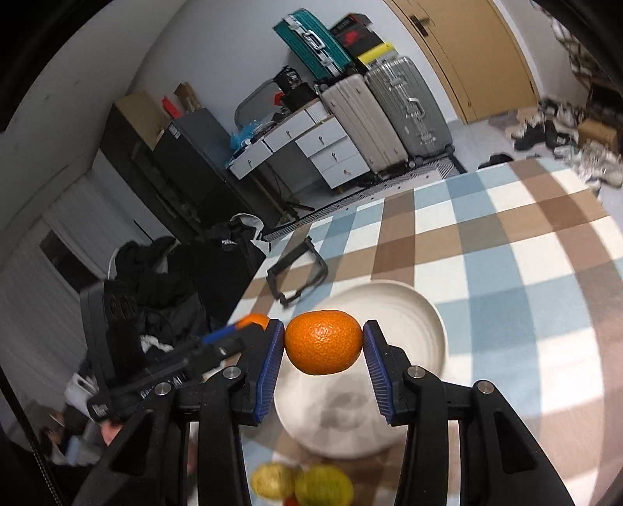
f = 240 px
Question: From where the camera stands, is pixel (274, 139) or pixel (338, 374) closer?
Answer: pixel (338, 374)

Question: Please report the distance between the lens and pixel (146, 202). Give it in cm. Digits only.
Answer: 238.9

Question: How much farther into the scene does pixel (372, 133) lie than pixel (313, 225)? Give it in cm. Digits only.
Answer: 95.5

Question: Where along the depth axis is pixel (500, 248), counting from the camera? Give it in cm. Digits only.
Answer: 24.0

Question: Distance of pixel (224, 238) from the lens? Give it in cm. Digits only.
Answer: 100.3

